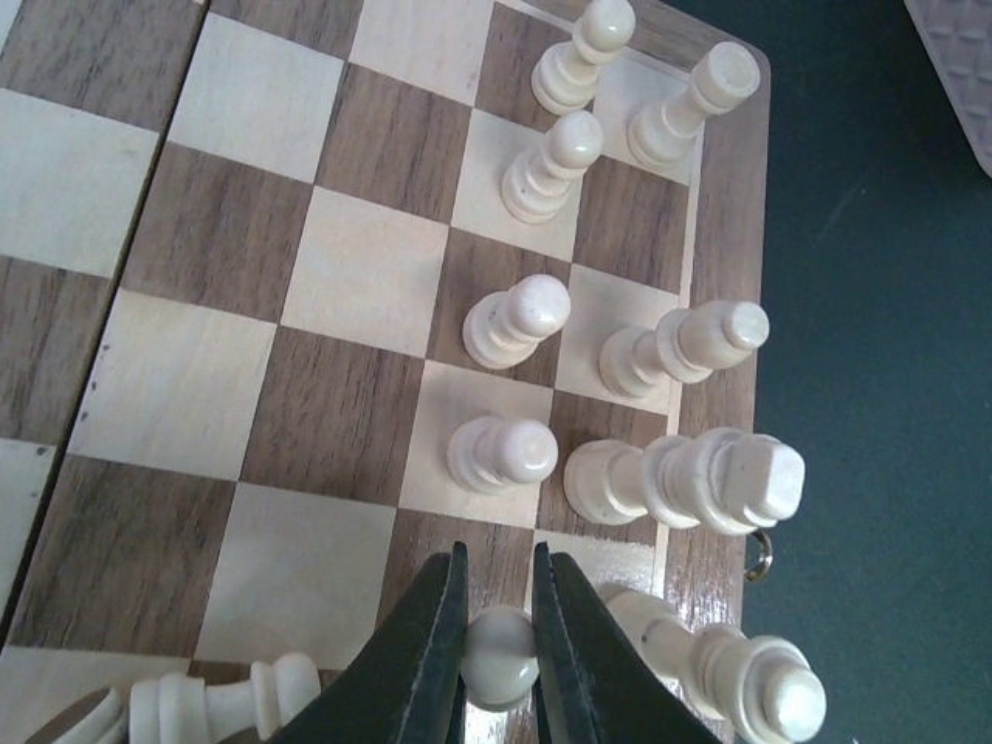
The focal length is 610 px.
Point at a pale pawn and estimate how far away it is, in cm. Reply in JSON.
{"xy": [501, 654], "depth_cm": 8.6}
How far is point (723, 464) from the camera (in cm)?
9.1
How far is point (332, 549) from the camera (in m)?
0.114
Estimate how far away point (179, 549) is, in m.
0.105
